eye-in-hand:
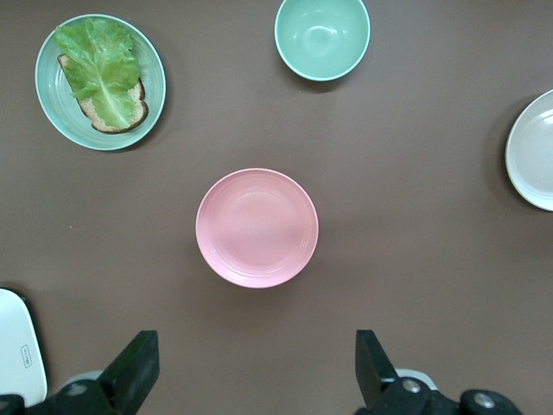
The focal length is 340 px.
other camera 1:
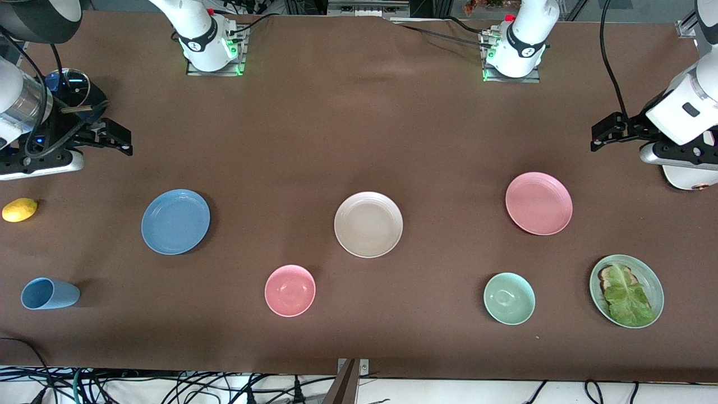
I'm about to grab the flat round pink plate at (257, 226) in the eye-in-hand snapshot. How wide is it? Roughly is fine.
0.20 m
